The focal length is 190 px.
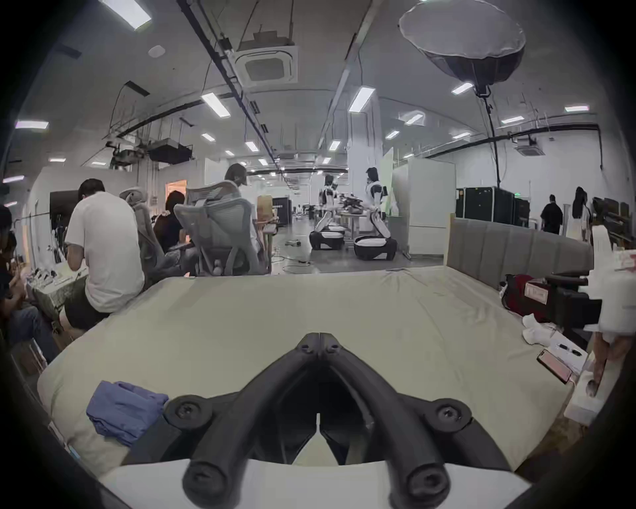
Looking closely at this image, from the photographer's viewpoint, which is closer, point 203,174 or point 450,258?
point 450,258

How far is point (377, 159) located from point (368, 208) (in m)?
3.59

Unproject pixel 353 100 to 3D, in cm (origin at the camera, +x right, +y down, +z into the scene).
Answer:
(79.6, -347.2, 326.5)

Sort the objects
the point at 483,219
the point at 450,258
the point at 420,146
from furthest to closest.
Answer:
the point at 420,146
the point at 483,219
the point at 450,258

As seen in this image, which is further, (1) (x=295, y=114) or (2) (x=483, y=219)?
(1) (x=295, y=114)

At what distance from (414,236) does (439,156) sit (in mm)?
6966

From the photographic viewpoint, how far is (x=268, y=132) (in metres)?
6.96

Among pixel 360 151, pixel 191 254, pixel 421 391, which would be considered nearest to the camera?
pixel 421 391

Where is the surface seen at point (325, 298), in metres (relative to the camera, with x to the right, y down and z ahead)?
(0.029, 0.188, 0.797)

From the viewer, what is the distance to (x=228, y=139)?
6.27 meters

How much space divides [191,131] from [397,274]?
897.9 centimetres

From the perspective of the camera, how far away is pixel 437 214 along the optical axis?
283.9cm

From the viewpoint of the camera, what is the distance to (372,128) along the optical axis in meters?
5.07

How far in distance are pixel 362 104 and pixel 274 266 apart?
4.07 m

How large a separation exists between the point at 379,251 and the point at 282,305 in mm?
2455

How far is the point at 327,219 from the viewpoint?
3.77 metres

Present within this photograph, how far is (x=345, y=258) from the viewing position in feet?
10.46

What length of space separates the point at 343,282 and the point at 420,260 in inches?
99.07

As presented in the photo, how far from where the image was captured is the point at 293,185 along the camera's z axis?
24.827 feet

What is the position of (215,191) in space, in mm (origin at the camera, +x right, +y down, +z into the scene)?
(-549, -341, 878)

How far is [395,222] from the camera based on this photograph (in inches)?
139.95

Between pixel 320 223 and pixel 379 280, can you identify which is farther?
pixel 320 223

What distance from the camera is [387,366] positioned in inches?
16.12
